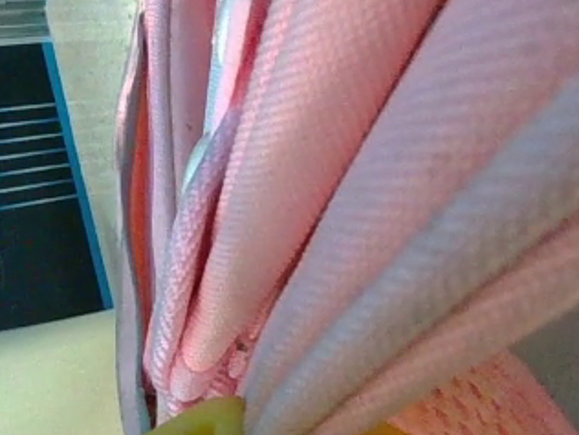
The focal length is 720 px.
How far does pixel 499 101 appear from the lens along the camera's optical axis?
0.06m

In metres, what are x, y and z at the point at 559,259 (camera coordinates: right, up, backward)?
(0.023, -0.004, -0.062)

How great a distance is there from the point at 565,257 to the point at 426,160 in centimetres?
1.6

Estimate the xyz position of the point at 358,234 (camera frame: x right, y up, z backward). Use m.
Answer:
(0.007, -0.002, -0.075)

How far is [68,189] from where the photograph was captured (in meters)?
0.78

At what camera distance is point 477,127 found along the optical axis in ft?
0.22

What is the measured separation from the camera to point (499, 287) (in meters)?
0.07

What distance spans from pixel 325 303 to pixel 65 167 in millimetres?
757

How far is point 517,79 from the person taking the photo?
6.3cm

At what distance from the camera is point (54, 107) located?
2.612ft

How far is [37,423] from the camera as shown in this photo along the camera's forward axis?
0.51 metres

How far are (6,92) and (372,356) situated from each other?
0.79 m

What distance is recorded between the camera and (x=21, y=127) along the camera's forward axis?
0.78 meters

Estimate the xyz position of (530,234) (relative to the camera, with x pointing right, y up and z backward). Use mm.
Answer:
(20, -1, -62)

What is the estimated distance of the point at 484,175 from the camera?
64 mm
